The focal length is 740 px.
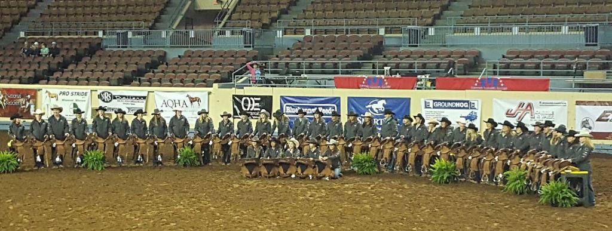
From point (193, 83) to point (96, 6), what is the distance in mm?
12750

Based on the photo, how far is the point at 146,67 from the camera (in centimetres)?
3042

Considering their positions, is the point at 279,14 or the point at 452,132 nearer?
the point at 452,132

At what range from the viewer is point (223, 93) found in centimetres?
2489

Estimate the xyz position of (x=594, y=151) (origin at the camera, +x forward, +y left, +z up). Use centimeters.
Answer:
(2073, -814, -103)

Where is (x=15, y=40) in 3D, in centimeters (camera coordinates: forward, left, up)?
(3603, 1420, 369)

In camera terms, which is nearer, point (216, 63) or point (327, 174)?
point (327, 174)

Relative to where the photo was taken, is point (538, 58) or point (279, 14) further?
point (279, 14)

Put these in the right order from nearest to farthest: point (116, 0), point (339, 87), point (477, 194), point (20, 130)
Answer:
point (477, 194) → point (20, 130) → point (339, 87) → point (116, 0)

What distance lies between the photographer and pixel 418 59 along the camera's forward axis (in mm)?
26125

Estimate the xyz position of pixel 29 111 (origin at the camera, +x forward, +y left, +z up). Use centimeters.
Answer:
(2808, 1054, 14)

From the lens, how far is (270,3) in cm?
3472

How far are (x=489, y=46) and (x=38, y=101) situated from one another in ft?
56.2

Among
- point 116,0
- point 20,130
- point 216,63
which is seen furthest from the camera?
point 116,0

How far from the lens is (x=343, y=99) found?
75.9 ft

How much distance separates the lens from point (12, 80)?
29719mm

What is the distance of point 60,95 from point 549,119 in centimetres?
1742

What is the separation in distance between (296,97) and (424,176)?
7254 millimetres

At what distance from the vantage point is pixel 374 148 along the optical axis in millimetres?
18328

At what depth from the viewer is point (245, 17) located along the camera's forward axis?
33625 mm

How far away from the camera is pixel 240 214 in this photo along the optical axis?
12977mm

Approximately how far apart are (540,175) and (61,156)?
11933 mm

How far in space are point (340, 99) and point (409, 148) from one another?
5673mm
